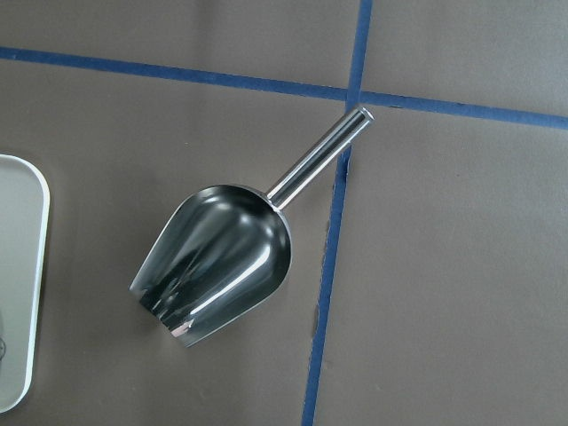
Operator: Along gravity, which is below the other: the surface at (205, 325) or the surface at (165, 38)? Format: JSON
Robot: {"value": "surface at (165, 38)"}
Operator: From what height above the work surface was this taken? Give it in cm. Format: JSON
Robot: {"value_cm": 35.0}
